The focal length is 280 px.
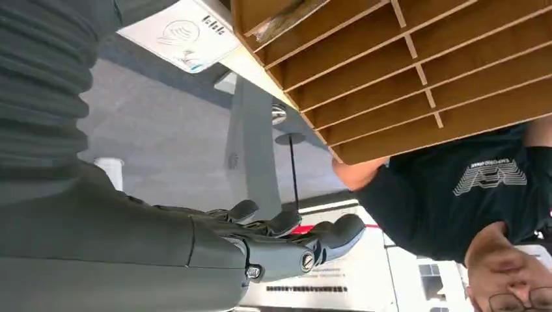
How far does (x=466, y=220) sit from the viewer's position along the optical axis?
2.323 feet

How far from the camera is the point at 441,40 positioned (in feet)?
0.602

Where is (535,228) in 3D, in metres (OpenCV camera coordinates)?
(0.675, 0.184, 0.727)

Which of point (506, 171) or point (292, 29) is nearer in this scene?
point (292, 29)

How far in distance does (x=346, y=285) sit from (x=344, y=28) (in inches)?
224.55

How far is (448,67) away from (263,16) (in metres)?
0.136

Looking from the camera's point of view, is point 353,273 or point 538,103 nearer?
point 538,103

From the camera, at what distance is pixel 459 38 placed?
6.99 inches

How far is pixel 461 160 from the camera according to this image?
2.370 feet

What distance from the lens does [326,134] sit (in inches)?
10.76

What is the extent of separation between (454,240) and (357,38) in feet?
2.339

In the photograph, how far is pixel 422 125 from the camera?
0.809 feet

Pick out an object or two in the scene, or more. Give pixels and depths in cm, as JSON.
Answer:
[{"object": "tray", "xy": [403, 78], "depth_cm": 21.7}, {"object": "white card sensor", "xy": [180, 31], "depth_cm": 23.7}, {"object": "thin card", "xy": [284, 17], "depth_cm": 18.4}]

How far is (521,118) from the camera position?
20.9 cm

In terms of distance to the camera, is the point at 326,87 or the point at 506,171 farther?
the point at 506,171

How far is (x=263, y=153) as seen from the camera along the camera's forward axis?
4.801ft

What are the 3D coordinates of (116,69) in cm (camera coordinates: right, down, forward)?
(-81.8, -45.1, 142.7)

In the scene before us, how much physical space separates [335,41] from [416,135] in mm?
113
